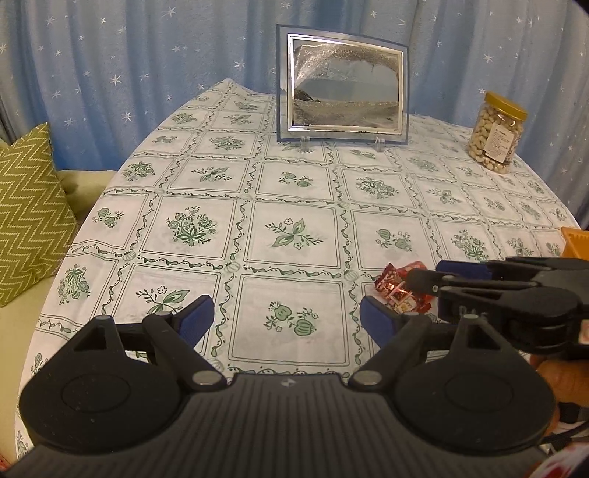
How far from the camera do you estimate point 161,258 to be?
0.227 m

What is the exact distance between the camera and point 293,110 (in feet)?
1.158

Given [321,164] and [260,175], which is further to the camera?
[321,164]

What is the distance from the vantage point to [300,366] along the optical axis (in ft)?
0.560

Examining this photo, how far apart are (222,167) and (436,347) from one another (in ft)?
0.995

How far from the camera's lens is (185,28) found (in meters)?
0.479

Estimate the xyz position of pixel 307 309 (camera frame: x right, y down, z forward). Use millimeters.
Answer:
(16, 58, 204)

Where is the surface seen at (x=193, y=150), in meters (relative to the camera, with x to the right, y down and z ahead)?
(-0.129, -0.114, 0.356)

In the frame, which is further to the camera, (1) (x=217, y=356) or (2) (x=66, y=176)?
(2) (x=66, y=176)

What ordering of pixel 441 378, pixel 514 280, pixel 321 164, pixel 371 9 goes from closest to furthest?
pixel 441 378, pixel 514 280, pixel 321 164, pixel 371 9

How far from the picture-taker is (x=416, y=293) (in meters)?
0.197

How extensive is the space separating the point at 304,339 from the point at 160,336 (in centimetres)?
12.8

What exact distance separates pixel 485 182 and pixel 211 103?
20.28 inches

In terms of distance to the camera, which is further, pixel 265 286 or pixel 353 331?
pixel 265 286

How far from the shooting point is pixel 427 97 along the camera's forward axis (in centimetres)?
60.2

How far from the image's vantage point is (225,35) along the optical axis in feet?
1.631

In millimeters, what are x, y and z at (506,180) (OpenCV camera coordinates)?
(409, -96, 385)

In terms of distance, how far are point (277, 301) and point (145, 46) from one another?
2.252 ft

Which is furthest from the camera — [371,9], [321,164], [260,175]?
[371,9]

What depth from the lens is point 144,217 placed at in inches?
10.20

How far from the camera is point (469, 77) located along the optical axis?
52.5cm

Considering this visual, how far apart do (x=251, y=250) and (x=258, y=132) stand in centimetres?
23.6

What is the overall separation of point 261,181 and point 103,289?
0.204m
